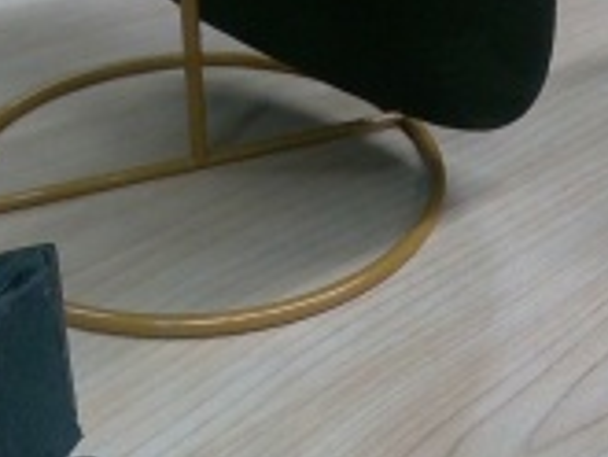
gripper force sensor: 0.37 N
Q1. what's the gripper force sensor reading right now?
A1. 0.37 N

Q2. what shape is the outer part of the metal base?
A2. a round ring

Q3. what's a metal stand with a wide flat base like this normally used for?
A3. it's used to hold something upright or up off the surface.

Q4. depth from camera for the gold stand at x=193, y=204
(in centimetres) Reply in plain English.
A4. From where the picture was taken, the gold stand at x=193, y=204 is about 25.6cm away.

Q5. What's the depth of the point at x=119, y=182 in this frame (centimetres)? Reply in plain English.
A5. The depth at the point at x=119, y=182 is 26.3cm.

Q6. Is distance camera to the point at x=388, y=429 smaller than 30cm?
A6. yes

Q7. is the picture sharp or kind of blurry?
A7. kind of blurry and low-res

